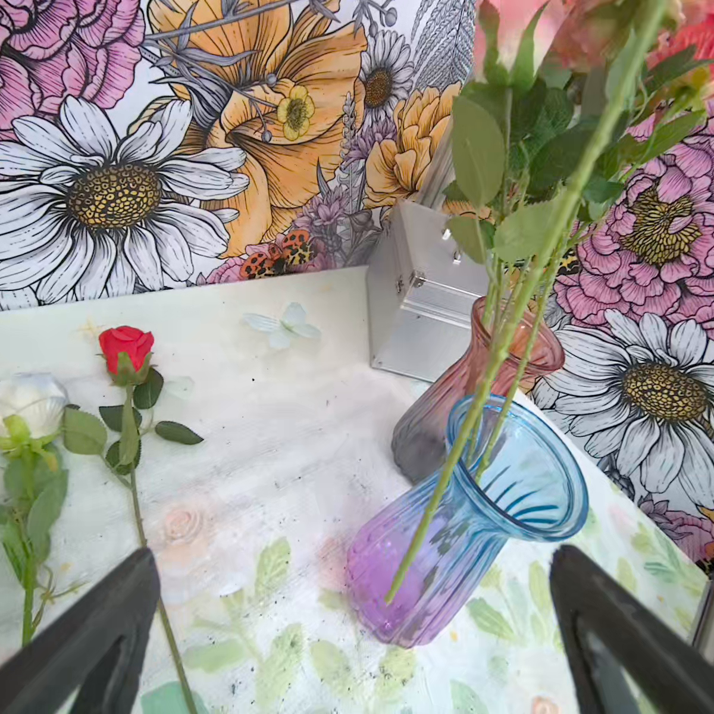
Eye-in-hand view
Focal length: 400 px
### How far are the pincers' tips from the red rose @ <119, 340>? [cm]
43.3

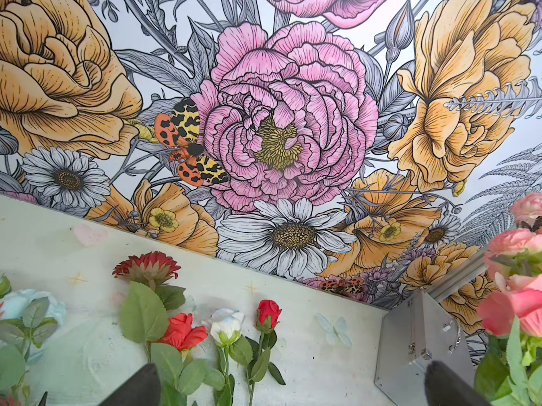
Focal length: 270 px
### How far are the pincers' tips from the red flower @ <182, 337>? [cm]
39.7

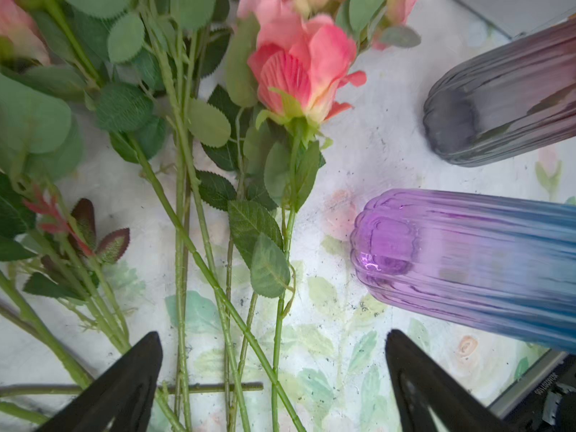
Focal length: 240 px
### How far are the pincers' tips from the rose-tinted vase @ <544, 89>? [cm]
26.8

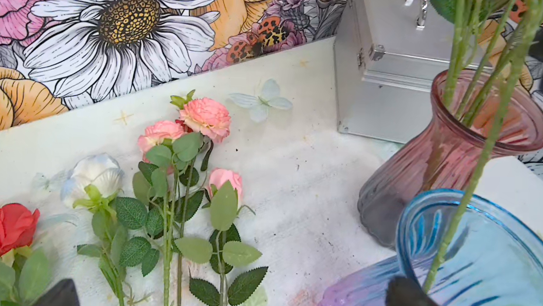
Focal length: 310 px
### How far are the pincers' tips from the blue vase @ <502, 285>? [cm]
21.9

